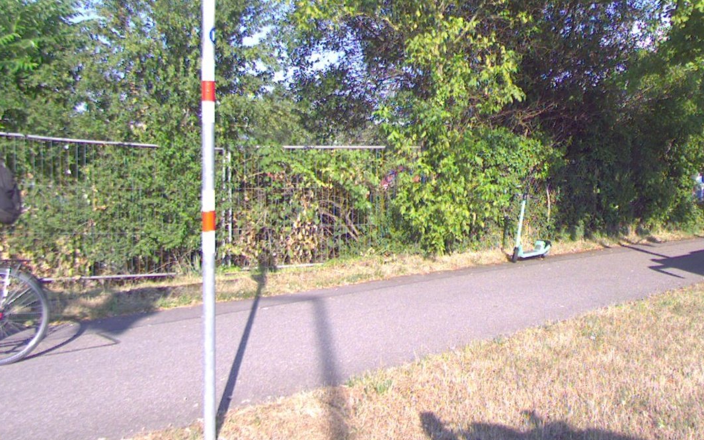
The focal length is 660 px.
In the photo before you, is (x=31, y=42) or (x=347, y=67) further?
(x=347, y=67)

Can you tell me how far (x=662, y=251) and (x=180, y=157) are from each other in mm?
9440

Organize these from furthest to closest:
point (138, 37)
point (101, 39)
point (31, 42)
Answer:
point (31, 42), point (101, 39), point (138, 37)

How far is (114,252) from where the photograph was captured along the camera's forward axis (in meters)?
9.55

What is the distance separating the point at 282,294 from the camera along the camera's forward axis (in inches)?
307

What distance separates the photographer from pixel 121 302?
6951 mm

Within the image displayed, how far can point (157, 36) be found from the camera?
9.13m

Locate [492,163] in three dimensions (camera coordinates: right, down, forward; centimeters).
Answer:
(258, -100, 1180)

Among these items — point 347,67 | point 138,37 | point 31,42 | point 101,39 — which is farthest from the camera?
point 347,67

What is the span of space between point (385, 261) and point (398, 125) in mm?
2181

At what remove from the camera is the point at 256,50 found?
9.54 meters

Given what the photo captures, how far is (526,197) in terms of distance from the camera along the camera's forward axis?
1104 centimetres

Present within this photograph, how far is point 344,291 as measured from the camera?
8.03m

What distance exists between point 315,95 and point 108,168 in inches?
167

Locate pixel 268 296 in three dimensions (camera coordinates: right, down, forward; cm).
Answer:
(-94, 83, 761)

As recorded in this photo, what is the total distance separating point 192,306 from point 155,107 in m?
3.49

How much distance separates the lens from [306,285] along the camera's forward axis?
8.28 meters

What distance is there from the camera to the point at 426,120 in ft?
34.1

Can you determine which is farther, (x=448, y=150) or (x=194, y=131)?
(x=448, y=150)

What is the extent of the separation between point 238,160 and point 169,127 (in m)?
1.34

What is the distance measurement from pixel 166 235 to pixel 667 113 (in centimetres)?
1260

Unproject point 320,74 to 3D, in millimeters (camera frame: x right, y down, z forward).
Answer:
(-566, -2611, 12273)

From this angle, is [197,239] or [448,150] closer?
[197,239]
